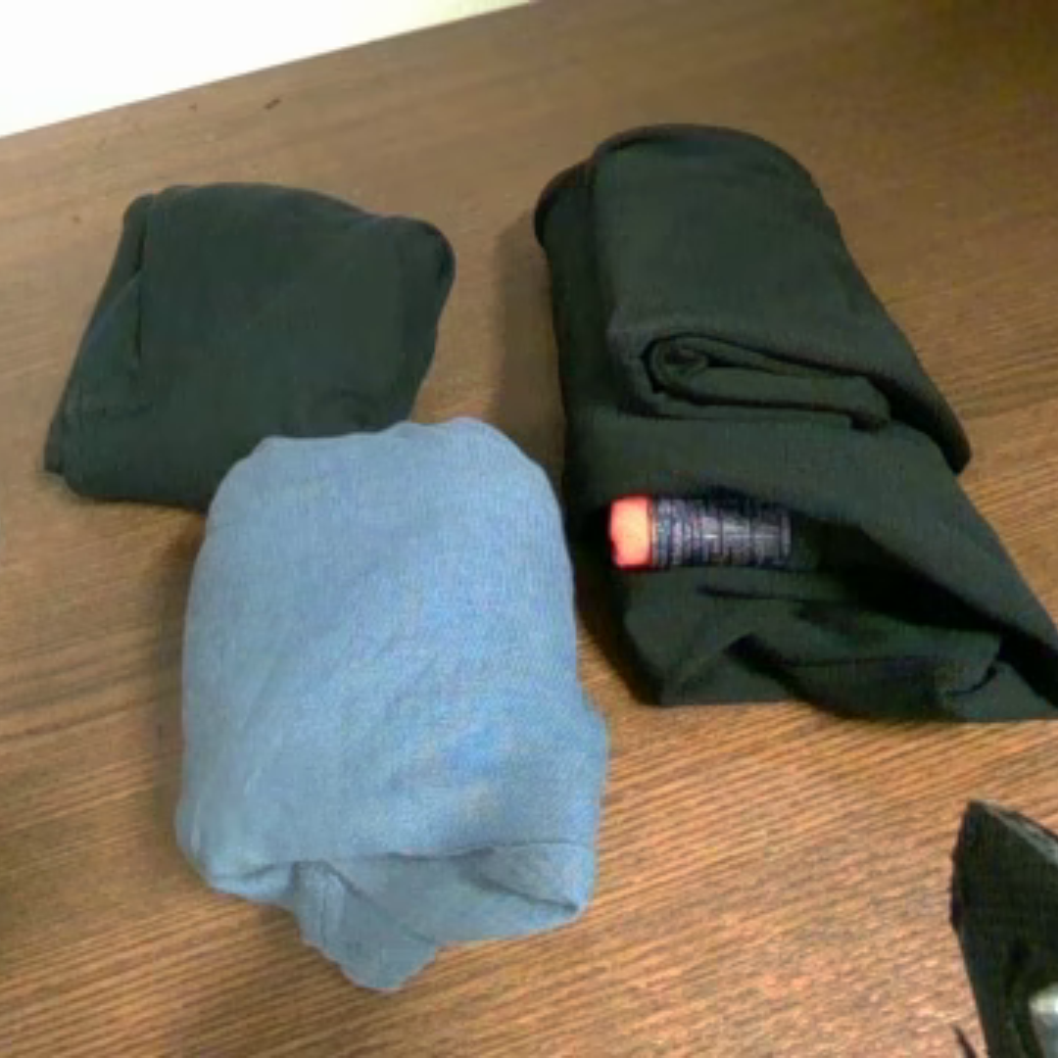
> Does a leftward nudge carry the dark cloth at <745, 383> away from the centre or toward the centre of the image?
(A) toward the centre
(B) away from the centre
A
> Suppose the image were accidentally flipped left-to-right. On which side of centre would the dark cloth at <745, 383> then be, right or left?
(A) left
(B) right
A
